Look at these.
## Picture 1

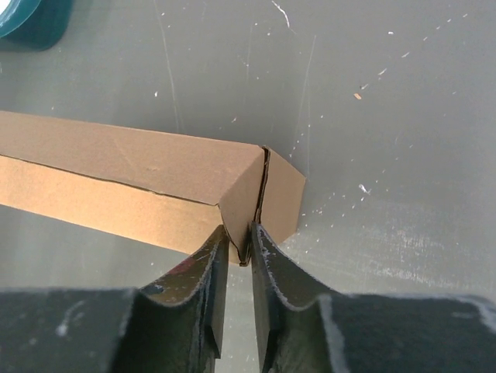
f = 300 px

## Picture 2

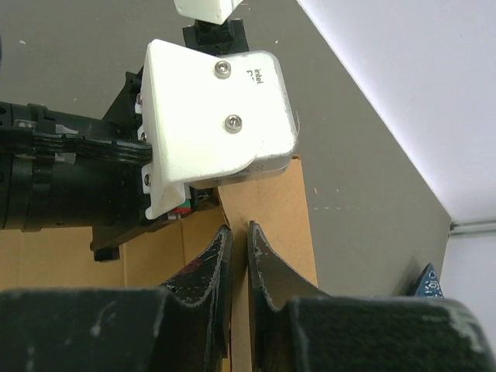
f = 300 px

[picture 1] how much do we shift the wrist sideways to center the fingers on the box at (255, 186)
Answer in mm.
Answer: Right by 8 mm
